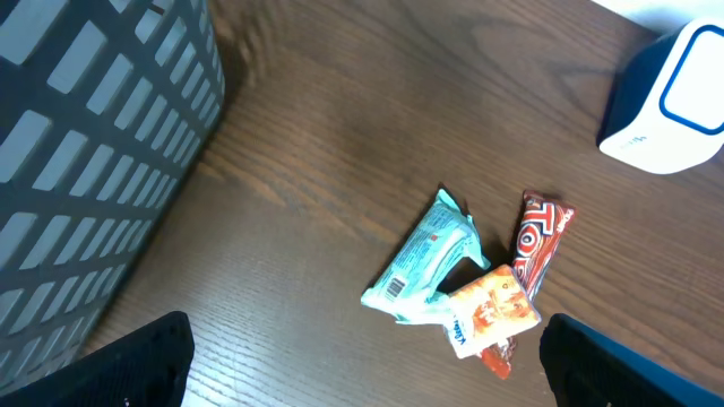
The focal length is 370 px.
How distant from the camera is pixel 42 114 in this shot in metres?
0.122

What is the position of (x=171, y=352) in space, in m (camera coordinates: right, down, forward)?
(-0.047, 0.036, 0.089)

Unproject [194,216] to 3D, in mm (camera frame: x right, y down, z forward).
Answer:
(-152, 11, 327)

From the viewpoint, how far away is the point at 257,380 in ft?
1.048

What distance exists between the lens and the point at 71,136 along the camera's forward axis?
14.0 centimetres

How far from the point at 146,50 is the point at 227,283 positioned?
216mm

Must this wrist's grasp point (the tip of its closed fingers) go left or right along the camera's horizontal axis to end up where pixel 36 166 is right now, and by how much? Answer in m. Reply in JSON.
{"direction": "left", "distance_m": 0.117}

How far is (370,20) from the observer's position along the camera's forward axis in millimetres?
372

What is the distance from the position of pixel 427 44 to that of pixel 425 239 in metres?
0.204

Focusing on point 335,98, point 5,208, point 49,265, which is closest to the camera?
point 5,208

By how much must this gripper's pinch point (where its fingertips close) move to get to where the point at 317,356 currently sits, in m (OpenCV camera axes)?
(-0.041, 0.103, 0.234)

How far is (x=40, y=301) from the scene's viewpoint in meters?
0.178

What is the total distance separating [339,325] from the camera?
33.5 cm

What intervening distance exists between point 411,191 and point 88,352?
1.024ft

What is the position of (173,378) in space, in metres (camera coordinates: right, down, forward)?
(-0.047, 0.043, 0.090)

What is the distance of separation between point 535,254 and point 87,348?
396 millimetres

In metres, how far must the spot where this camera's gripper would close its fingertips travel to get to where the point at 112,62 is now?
0.140

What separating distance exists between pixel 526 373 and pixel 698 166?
30.8 centimetres

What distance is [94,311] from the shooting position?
266mm

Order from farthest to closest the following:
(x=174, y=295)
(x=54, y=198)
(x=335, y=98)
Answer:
(x=335, y=98) > (x=174, y=295) > (x=54, y=198)

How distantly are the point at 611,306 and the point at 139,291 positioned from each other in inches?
17.93

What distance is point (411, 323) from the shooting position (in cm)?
34.5

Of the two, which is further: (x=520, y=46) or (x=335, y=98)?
(x=520, y=46)

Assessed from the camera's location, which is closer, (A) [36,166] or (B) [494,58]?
(A) [36,166]

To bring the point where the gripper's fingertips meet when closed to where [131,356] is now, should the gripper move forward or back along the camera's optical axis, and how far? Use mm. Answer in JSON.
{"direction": "back", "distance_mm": 21}

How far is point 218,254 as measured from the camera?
326 millimetres
